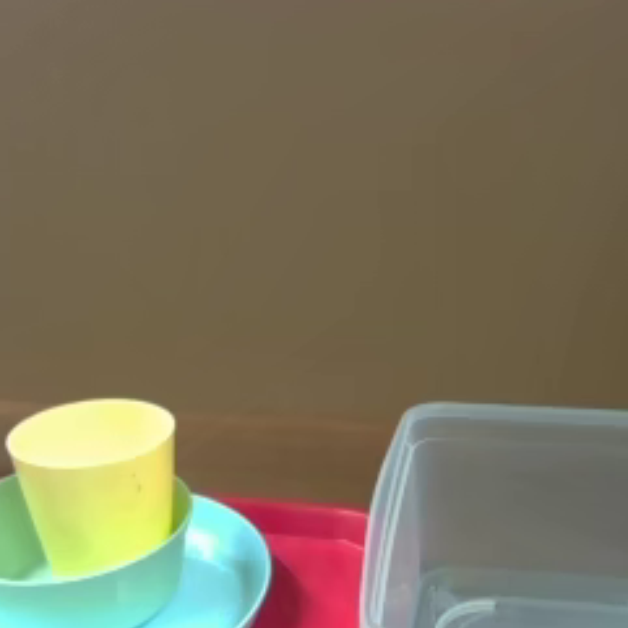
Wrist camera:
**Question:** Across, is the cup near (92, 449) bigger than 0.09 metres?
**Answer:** No

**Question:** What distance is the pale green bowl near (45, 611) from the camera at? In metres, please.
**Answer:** Approximately 0.361 metres

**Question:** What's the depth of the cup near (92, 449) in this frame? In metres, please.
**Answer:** Approximately 0.391 metres

